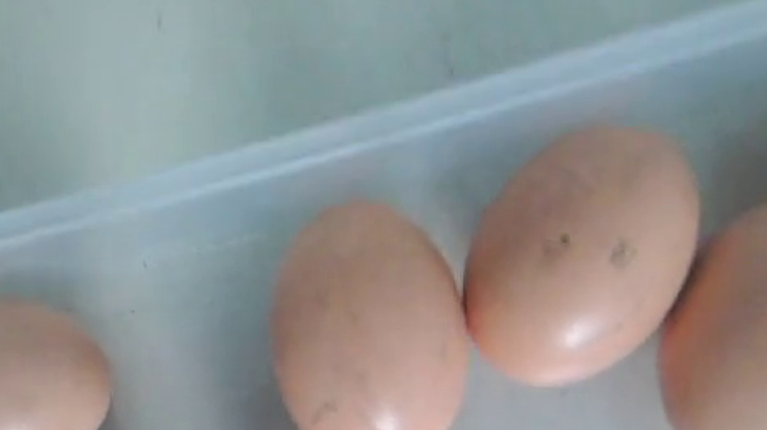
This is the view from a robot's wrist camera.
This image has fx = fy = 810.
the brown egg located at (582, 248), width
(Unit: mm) 56 millimetres
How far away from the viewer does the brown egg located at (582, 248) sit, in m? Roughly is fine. 0.16 metres
